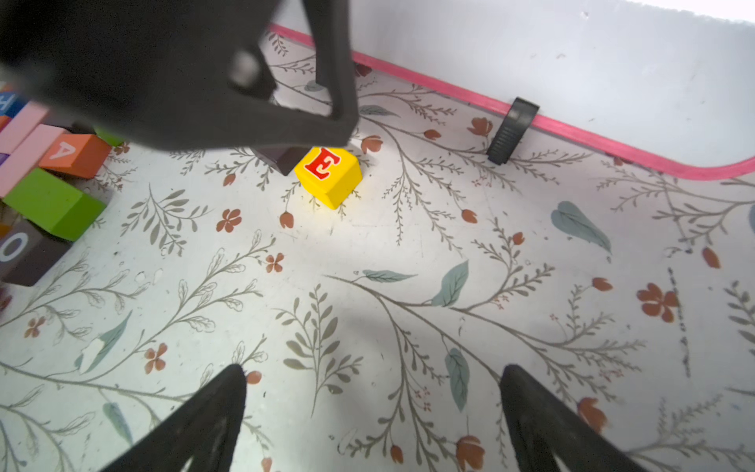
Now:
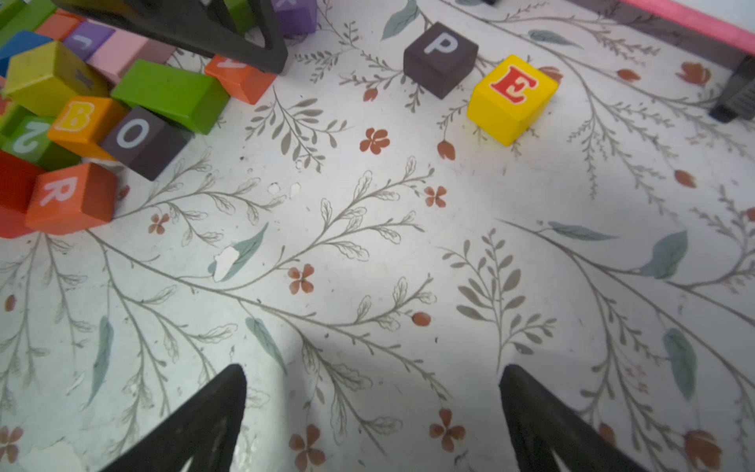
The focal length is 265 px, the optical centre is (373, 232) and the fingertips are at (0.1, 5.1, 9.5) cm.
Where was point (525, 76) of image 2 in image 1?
[331, 155]
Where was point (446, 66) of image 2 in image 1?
[277, 155]
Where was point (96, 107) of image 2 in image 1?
out of view
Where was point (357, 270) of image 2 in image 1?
[203, 341]
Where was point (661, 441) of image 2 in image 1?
[438, 452]
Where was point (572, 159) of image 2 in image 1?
[385, 212]
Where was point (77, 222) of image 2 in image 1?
out of view
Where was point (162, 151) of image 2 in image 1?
[41, 259]
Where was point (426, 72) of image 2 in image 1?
[267, 159]
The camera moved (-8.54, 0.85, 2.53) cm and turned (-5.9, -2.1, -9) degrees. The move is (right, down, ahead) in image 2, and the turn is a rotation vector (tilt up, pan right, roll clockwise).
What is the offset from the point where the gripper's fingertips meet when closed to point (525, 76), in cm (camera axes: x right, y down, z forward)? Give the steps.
Same point in image 1: (331, 155)
Lens distortion: small
Without the rotation = (331, 155) rotated by (5.9, 2.1, 9) degrees = (355, 120)
Parallax in x = 355 - 525 = -170 px
Pixels from centre = 355 - 373 = -18 px
Depth = (focal length * move right - pixels from centre * move ahead) / parallax = (265 * (-8.54) - (-18) * 2.53) / (-170) = (-2263.1 - (-45.54)) / (-170) = -2217.56 / (-170) = 13.0 cm
Right of the camera ~ 7.5 cm
Down from the camera ~ -7.1 cm
Offset = (right, down, depth) - fingertips = (7.5, -7.1, 13.0) - (0.1, 5.1, 9.5) = (7.4, -12.2, 3.5) cm
Is that point where the fingertips would close? no
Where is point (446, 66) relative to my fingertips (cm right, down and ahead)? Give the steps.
Same point in image 1: (277, 155)
Lens distortion: small
Without the rotation = (277, 155) rotated by (5.9, 2.1, 9) degrees = (300, 112)
Parallax in x = 300 - 446 = -146 px
Pixels from centre = 300 - 373 = -73 px
Depth = (focal length * move right - pixels from centre * move ahead) / parallax = (265 * (-8.54) - (-73) * 2.53) / (-146) = (-2263.1 - (-184.69)) / (-146) = -2078.41 / (-146) = 14.2 cm
Right of the camera ~ 3.9 cm
Down from the camera ~ -8.3 cm
Offset = (right, down, depth) - fingertips = (3.9, -8.3, 14.2) - (0.1, 5.1, 9.5) = (3.8, -13.4, 4.7) cm
Is that point where the fingertips would close? no
